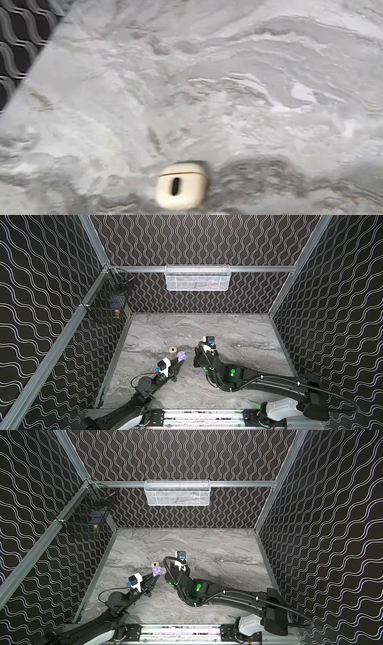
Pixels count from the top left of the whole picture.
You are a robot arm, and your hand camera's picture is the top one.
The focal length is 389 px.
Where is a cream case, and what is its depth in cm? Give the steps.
Position in the image: (181, 186)
Edge pixels: (155, 186), (208, 186)
Size in pixels = 208 - 155 = 53 px
Actual size ~ 5.5 cm
Depth = focal length * actual size / size in pixels = 389 * 5.5 / 53 = 40.4 cm
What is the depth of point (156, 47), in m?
0.585
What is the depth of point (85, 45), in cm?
65.5
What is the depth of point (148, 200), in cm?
42.6
